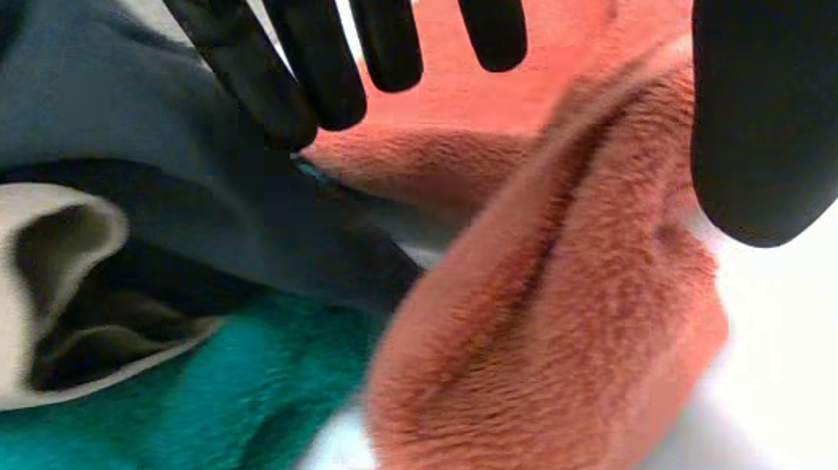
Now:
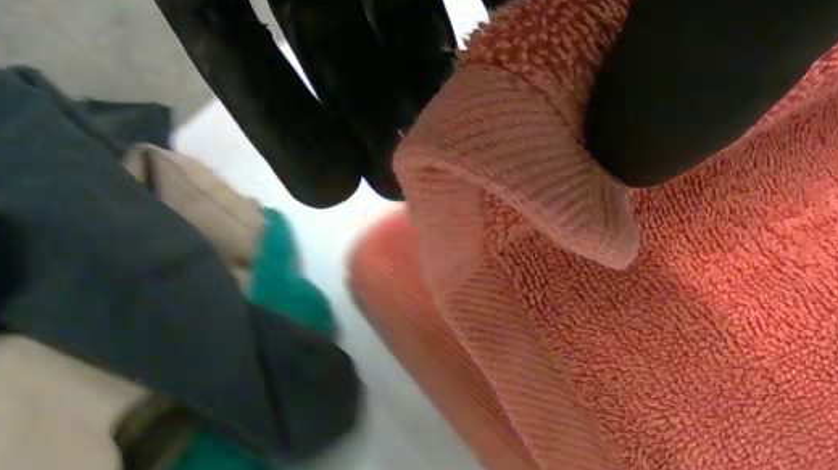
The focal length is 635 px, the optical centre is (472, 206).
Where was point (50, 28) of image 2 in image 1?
out of view
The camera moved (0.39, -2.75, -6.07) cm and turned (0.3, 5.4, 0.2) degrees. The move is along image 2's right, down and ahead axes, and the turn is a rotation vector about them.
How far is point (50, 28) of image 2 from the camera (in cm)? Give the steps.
Match in image 1: out of view, so can't triangulate
Depth: about 50.6 cm
